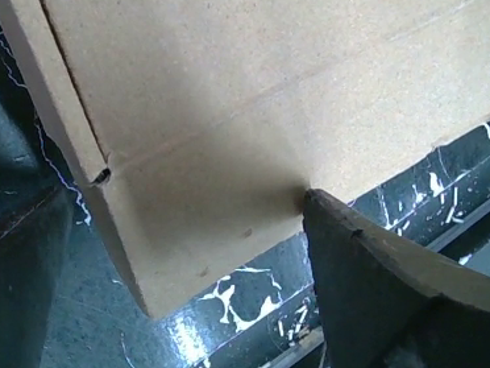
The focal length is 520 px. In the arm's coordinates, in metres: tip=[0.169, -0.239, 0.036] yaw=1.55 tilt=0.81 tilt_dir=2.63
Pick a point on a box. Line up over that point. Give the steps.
Box: pixel (257, 8)
Spot straight below the gripper: (183, 202)
Error right in the image: about 0.007 m
Error up in the image: about 0.053 m
Image right, in the arm's axes = (cos(yaw), sin(yaw)) = (cos(1.55), sin(1.55)) = (0.021, 1.000)
Image up, in the arm's axes = (-sin(yaw), cos(yaw)) = (-1.000, 0.021)
Move = error right * image right + error up * image up = 0.007 * (0.021, 1.000) + 0.053 * (-1.000, 0.021) = (-0.053, 0.008) m
Goal = tip + move = (0.169, -0.239) + (-0.053, 0.008) = (0.116, -0.231) m
Distance to move = sqrt((-0.053)^2 + 0.008^2) = 0.054 m
Lined up before moving (within 0.02 m)? 0.054 >= 0.02, so no
